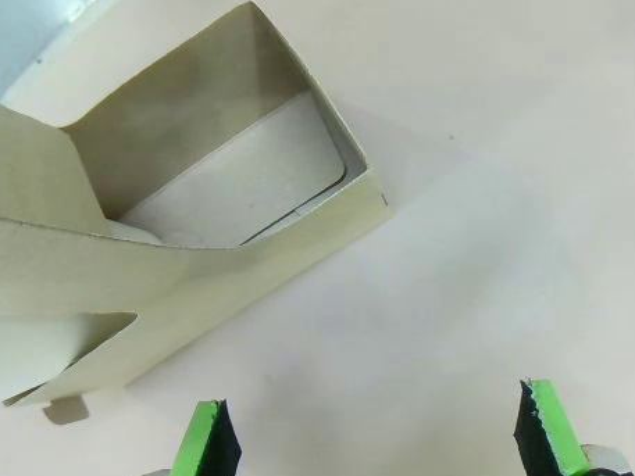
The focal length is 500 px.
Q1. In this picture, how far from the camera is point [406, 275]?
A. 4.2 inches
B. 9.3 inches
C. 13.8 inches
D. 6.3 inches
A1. B

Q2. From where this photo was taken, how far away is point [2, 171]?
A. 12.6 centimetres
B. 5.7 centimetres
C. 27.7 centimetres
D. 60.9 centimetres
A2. A

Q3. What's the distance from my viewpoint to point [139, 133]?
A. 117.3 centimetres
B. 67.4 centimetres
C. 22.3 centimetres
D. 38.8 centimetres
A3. C

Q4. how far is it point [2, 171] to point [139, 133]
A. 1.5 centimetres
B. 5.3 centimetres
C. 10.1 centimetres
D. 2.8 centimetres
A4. C

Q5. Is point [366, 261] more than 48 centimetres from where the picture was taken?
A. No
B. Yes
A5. A

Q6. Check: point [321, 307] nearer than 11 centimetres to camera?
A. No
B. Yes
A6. A

